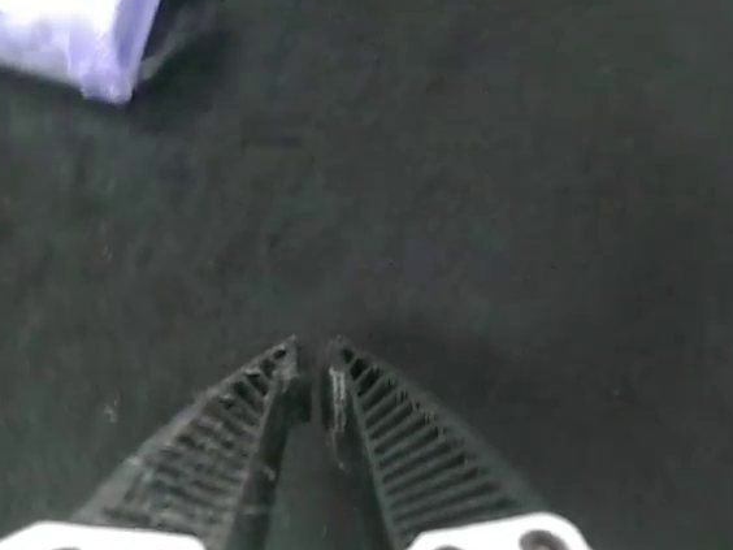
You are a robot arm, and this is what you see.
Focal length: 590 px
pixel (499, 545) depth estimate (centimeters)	7.8
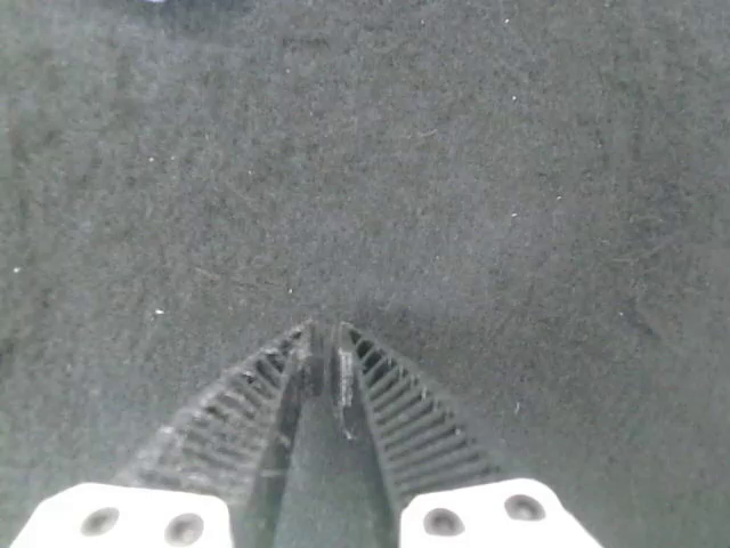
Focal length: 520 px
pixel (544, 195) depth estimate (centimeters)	15.4
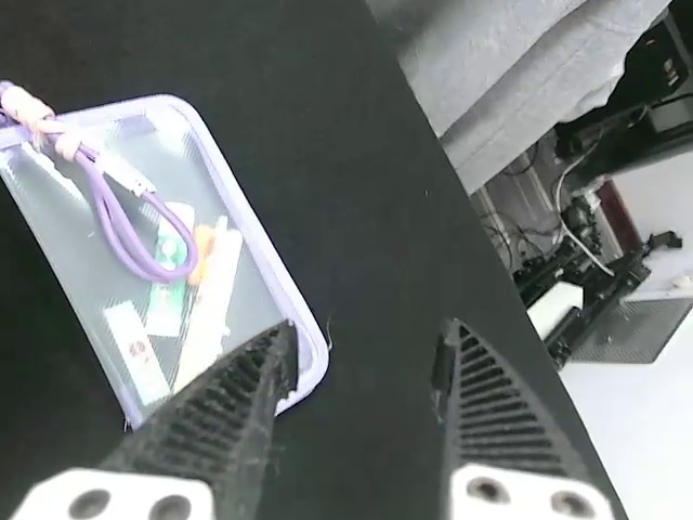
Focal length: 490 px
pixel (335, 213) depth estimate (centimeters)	38.6
